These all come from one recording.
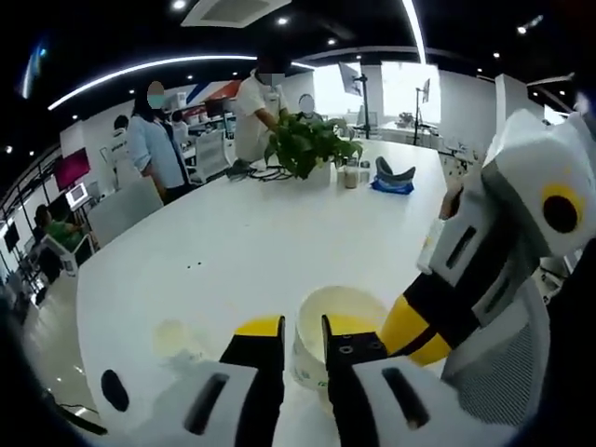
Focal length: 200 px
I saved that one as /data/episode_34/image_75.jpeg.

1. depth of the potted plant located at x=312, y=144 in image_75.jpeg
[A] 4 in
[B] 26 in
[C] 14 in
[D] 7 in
[B]
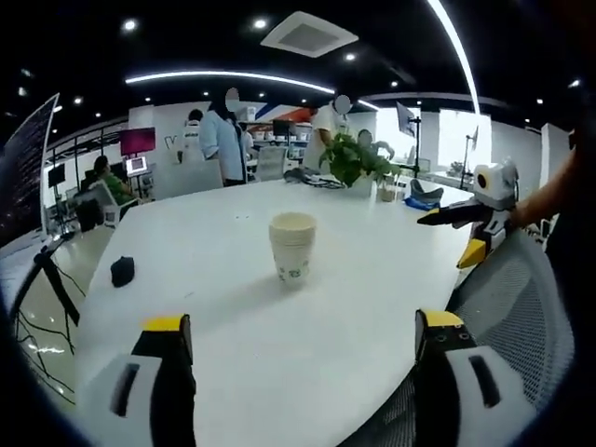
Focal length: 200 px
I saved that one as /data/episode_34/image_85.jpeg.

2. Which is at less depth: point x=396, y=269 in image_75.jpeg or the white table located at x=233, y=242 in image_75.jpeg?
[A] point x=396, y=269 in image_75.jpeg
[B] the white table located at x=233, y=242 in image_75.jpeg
[A]
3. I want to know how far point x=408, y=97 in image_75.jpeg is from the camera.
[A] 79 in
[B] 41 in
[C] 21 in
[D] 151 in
[D]
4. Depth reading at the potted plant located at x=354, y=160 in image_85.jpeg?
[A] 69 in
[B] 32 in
[B]
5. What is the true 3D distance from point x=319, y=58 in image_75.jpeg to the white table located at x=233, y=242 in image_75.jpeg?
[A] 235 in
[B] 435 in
[A]
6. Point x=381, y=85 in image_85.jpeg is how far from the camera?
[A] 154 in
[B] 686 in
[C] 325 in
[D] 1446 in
[A]
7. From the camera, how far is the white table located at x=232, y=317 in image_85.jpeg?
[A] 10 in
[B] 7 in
[A]
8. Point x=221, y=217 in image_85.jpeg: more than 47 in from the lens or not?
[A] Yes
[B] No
[B]
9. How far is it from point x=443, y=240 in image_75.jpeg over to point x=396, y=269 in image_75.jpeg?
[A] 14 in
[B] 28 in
[A]
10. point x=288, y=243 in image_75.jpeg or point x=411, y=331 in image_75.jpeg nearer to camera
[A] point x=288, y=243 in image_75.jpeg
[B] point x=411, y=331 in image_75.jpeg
[B]
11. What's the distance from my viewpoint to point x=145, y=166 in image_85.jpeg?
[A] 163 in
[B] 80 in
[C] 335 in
[B]
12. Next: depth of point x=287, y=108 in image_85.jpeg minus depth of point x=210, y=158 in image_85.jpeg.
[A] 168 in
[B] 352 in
[A]
